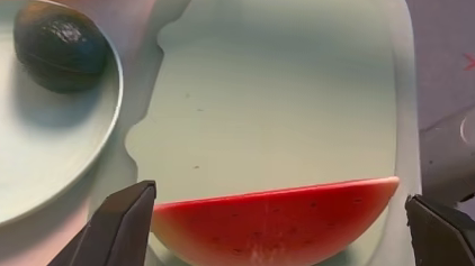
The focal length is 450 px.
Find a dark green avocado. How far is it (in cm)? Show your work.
Pixel: (60, 46)
Opposite edges: (13, 41), (105, 57)
Apparent size = sqrt((105 - 13)^2 + (57 - 41)^2) = 93 px
True size: about 6.1 cm
Distance from the camera = focal length * true size / apparent size = 450 * 6.1 / 93 = 29.5 cm
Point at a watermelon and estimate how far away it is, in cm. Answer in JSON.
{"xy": [278, 231], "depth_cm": 22.1}
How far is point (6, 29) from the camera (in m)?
0.362
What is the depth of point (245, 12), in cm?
37.1
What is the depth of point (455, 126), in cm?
57.8
